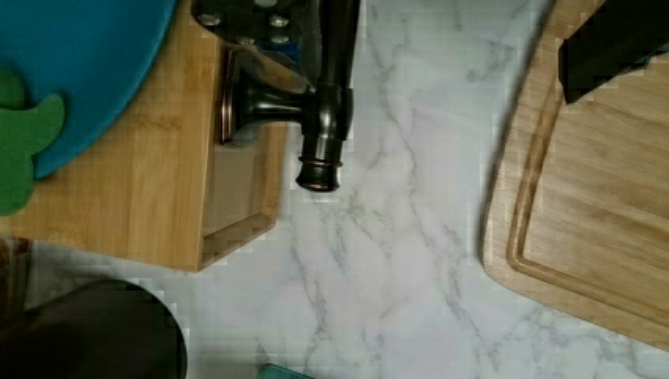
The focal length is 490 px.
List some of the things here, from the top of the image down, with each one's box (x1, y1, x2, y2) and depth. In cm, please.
- blue plate: [0, 0, 177, 178]; 22.0 cm
- wooden cutting board: [483, 0, 669, 349]; 30.8 cm
- wooden drawer box: [0, 0, 286, 272]; 22.9 cm
- green toy: [0, 68, 65, 216]; 21.0 cm

